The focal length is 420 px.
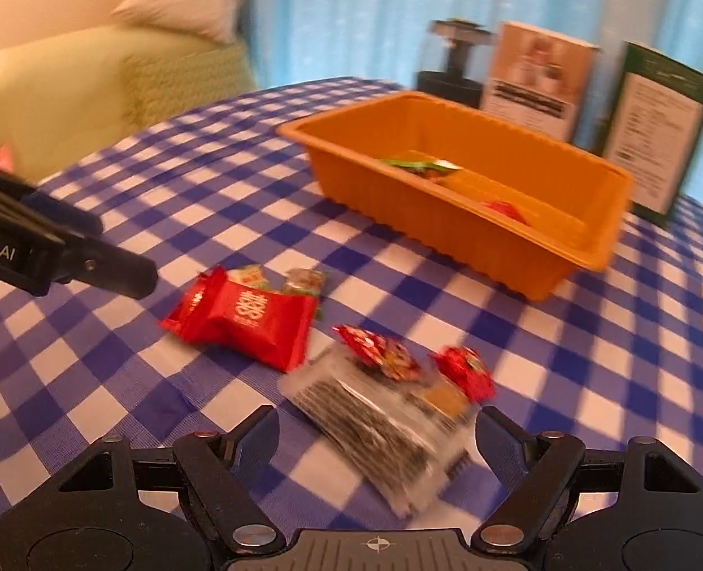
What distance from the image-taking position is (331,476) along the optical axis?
171 millimetres

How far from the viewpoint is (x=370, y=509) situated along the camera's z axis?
0.523 feet

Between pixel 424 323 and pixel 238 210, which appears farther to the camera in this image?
pixel 238 210

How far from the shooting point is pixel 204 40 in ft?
3.953

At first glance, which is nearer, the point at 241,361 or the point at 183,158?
the point at 241,361

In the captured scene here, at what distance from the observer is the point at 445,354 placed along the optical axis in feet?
0.710

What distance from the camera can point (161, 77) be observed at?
3.582 feet

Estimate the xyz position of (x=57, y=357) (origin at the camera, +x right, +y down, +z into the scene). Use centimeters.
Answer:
(-17.6, 3.9, 20.5)

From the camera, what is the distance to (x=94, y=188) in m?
0.367

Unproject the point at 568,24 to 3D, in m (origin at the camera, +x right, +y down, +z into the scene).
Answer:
(0.445, -0.565, 0.684)

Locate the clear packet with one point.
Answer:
(379, 430)

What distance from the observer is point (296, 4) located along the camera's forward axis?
117.0 centimetres

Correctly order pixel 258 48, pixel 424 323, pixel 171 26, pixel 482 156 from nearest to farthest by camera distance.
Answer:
pixel 424 323 → pixel 482 156 → pixel 171 26 → pixel 258 48

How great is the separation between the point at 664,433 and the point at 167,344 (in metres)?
0.299

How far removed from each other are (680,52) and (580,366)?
29.50 inches

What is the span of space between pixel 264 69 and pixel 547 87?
122.2 cm

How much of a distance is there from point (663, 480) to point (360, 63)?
48.21 inches

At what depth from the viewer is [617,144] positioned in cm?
40.6
